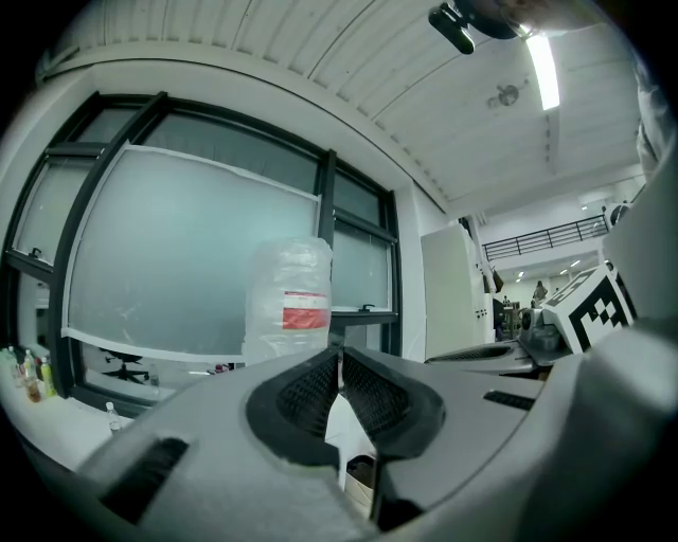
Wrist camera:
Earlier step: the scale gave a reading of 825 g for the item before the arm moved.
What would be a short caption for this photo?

Gripper's view of a room with large windows

How far away does the bottle seen at (291, 303) sit from the point where this was shot? Reply in plain English.

The distance from the camera to the bottle seen at (291, 303) is 15.4 inches.

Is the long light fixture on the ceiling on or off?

The light fixture is on.

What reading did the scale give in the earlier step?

825 g

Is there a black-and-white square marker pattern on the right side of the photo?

Yes, a black-and-white marker pattern is visible on the right.

Please report the distance between the lens and point (293, 307). Reply in plain English.

Seen from the camera, point (293, 307) lies at a depth of 15.4 inches.

whats closer to the camera point (351, 272) or point (388, 294)
Reply in plain English.

Between point (351, 272) and point (388, 294), the lens is nearest to point (351, 272).

What's the camera's distance to point (307, 136)? Reply in plain English.

The picture puts point (307, 136) at a depth of 46.0 inches.

